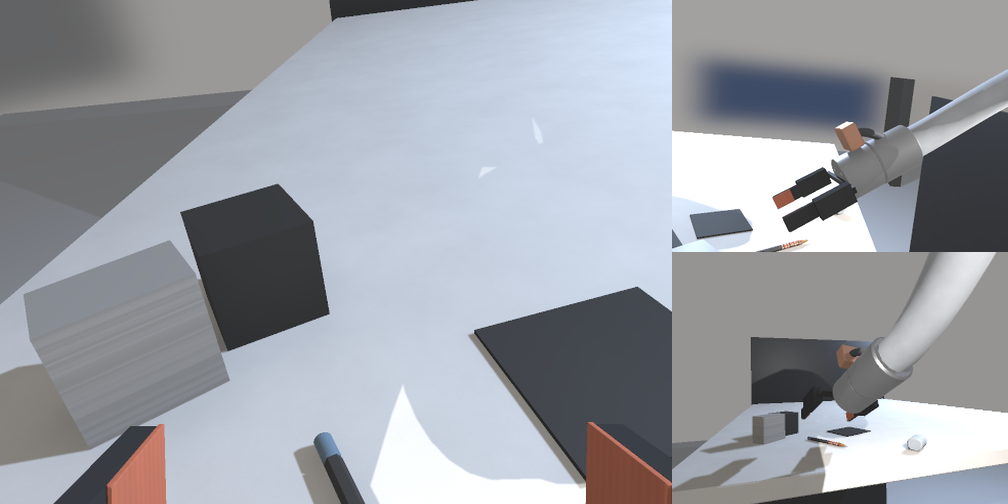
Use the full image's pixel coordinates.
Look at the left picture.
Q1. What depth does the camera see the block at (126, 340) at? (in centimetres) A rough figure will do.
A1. Looks like 21 cm.

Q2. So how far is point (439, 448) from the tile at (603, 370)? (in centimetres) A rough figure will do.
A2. Around 8 cm, point to point.

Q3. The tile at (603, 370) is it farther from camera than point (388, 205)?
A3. No

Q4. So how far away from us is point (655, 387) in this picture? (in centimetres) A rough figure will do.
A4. Depth: 21 cm.

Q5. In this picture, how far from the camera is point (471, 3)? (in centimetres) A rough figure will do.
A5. Close to 117 cm.

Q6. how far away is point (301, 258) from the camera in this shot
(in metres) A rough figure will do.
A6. Roughly 0.26 m from the viewpoint.

